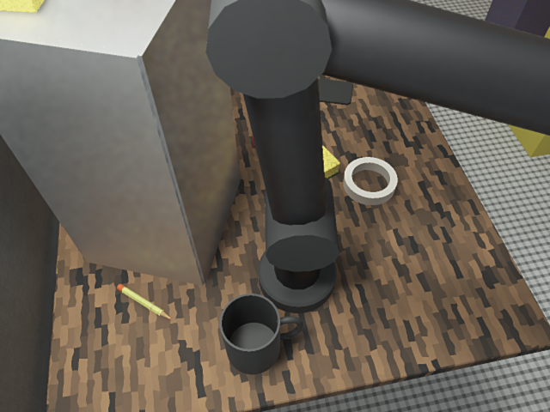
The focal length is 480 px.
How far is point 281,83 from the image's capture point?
41.7cm

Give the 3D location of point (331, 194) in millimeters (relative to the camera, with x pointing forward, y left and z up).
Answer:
(693, -82, 17)

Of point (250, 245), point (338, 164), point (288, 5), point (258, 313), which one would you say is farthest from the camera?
point (338, 164)

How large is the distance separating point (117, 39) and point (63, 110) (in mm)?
121

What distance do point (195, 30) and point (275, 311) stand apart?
1.298 feet

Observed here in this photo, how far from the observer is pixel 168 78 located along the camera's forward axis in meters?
0.521

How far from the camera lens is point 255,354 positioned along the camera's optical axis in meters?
0.669

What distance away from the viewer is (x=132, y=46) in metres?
0.456

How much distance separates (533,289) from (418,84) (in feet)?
5.058

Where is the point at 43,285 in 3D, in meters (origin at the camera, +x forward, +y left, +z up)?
(0.822, 0.398, -0.137)

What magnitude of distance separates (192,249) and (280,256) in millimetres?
153

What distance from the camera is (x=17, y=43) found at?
464mm

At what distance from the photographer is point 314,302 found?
782 millimetres

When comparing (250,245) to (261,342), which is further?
(250,245)

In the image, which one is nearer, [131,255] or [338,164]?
[131,255]

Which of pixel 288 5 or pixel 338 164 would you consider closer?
pixel 288 5

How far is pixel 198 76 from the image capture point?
24.23 inches

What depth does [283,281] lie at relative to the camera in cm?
78.7

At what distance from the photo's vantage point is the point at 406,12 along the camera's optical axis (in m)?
0.389

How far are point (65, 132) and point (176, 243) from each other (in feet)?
0.785

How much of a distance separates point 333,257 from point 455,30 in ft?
1.188

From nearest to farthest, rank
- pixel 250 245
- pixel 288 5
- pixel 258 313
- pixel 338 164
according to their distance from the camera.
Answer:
pixel 288 5 < pixel 258 313 < pixel 250 245 < pixel 338 164

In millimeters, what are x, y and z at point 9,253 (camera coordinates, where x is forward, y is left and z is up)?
(716, 398, -72)
